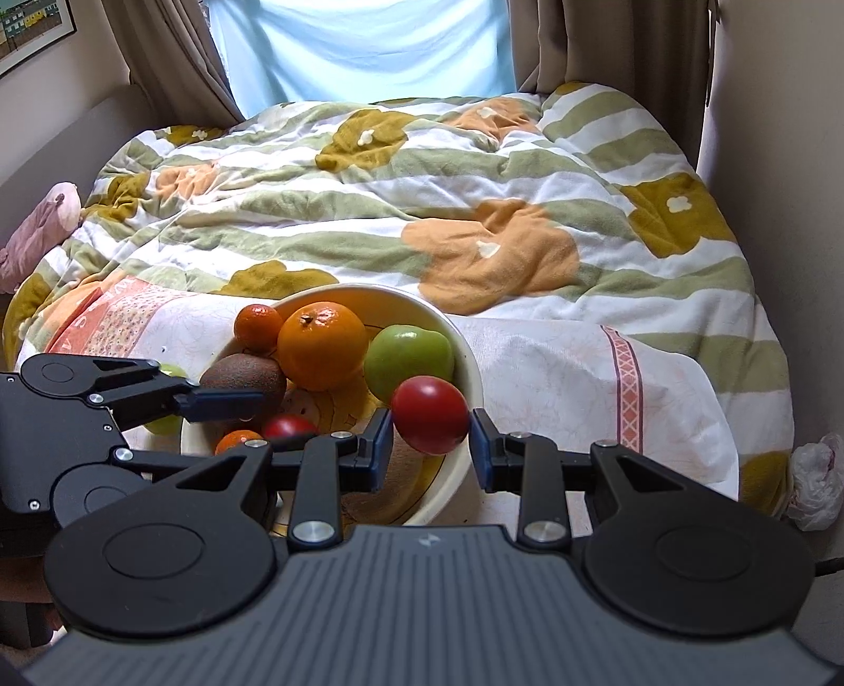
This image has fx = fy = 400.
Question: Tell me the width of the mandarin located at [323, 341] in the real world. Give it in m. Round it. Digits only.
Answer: 0.06

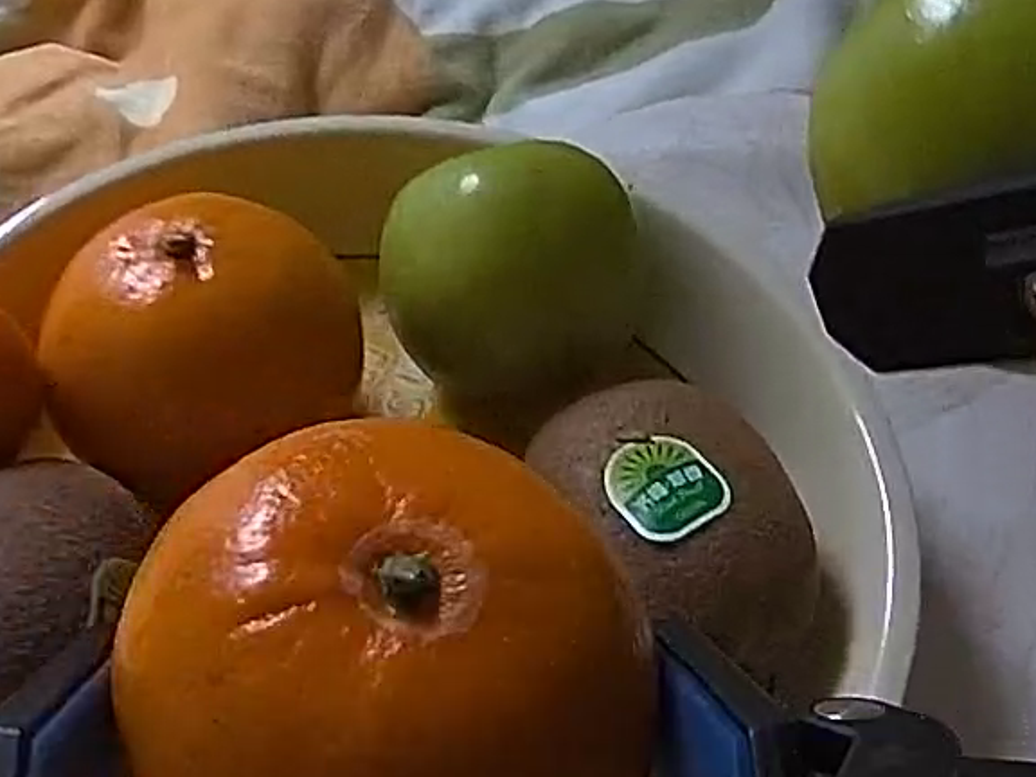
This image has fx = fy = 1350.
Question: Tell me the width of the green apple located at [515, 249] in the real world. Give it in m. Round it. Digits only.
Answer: 0.05

